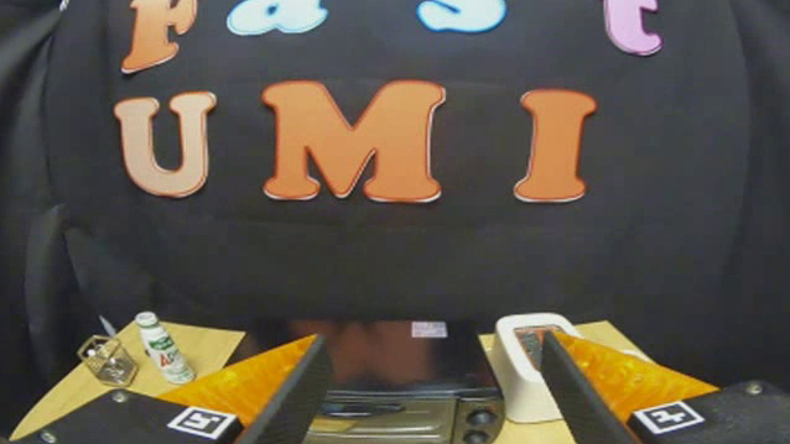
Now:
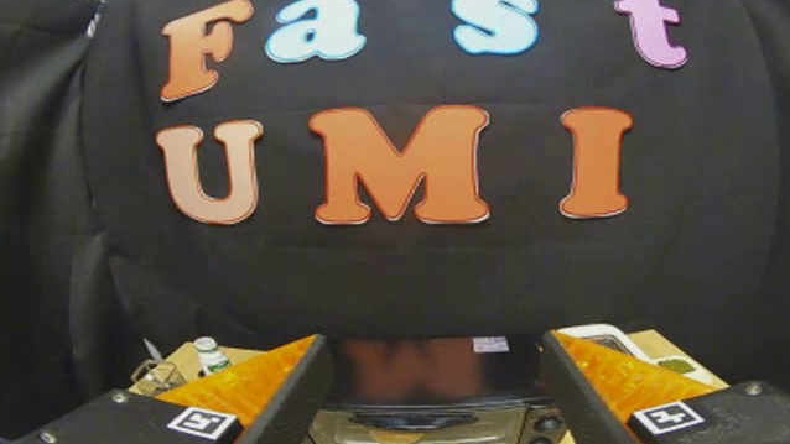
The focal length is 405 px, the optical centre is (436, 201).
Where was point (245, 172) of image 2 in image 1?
[197, 144]
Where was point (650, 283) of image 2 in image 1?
[606, 274]
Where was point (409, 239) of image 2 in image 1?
[357, 216]
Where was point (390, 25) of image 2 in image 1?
[354, 0]
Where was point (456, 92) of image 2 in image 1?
[414, 68]
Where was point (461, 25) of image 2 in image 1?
[426, 1]
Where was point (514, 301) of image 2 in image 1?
[462, 285]
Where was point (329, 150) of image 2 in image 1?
[281, 123]
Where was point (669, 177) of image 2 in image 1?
[631, 166]
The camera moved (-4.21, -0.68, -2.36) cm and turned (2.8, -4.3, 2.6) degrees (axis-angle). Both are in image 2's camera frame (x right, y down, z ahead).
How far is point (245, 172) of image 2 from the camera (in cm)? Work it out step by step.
Same point in image 1: (197, 144)
Lens distortion: too large to triangulate
Depth ≈ 90.8 cm
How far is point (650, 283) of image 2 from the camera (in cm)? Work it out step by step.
Same point in image 1: (606, 274)
Lens distortion: too large to triangulate
Depth ≈ 92.7 cm
